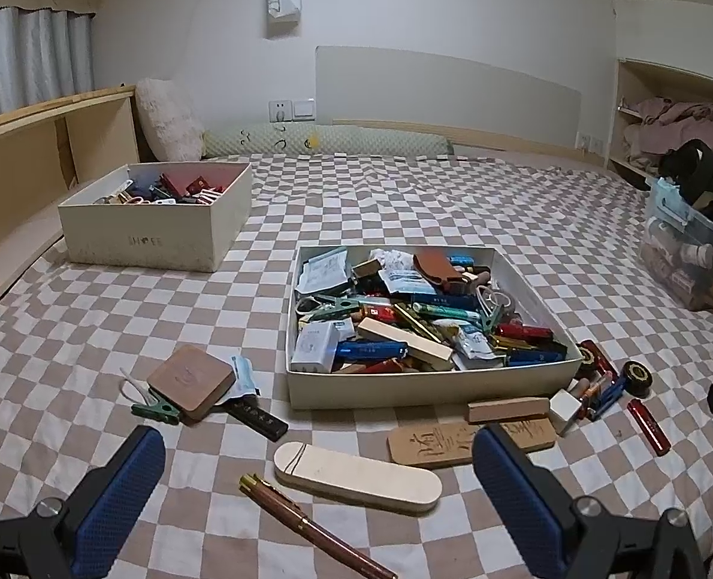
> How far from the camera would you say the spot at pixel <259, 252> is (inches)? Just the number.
24.2
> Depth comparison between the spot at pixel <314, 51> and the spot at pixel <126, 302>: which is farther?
spot at pixel <314, 51>
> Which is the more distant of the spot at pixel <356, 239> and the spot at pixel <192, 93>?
spot at pixel <192, 93>
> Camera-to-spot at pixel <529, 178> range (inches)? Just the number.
44.5
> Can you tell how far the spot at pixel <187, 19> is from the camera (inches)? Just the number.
38.6
